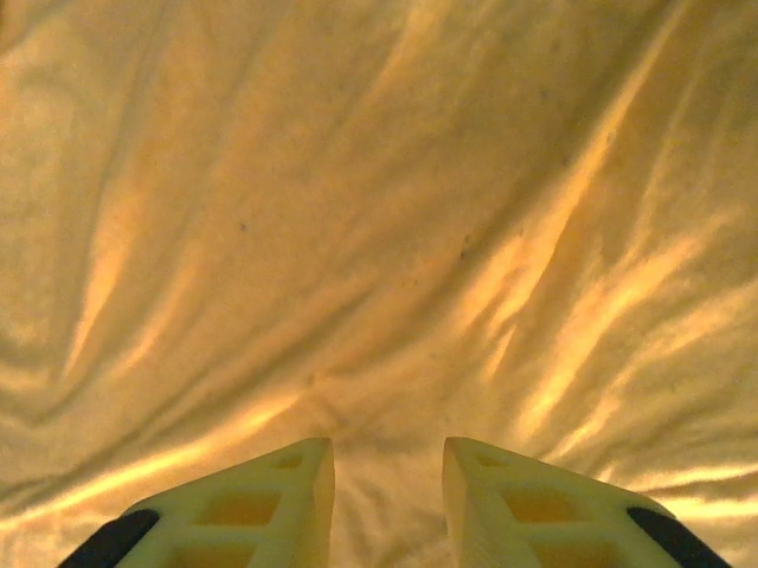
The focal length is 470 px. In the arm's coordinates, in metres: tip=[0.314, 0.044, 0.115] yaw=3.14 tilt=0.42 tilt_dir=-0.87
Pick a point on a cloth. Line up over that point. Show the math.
Cloth: pixel (387, 227)
Spot straight below the gripper: (457, 337)
Offset right in the picture ≈ -0.030 m
Offset up in the picture ≈ 0.046 m
Picture right, in the arm's axes = (cos(yaw), sin(yaw)) = (cos(3.14), sin(3.14)) = (-1.000, 0.002)
Picture up, in the arm's axes = (-sin(yaw), cos(yaw)) = (-0.002, -1.000)
Move = offset right × picture right + offset up × picture up = -0.030 × (-1.000, 0.002) + 0.046 × (-0.002, -1.000) = (0.030, -0.046) m
Goal = tip + move = (0.314, 0.044) + (0.030, -0.046) = (0.344, -0.002) m
Distance to move = √(0.030² + (-0.046)²) = 0.055 m
Lined up already (within 0.02 m)? 0.055 ≥ 0.02, so no
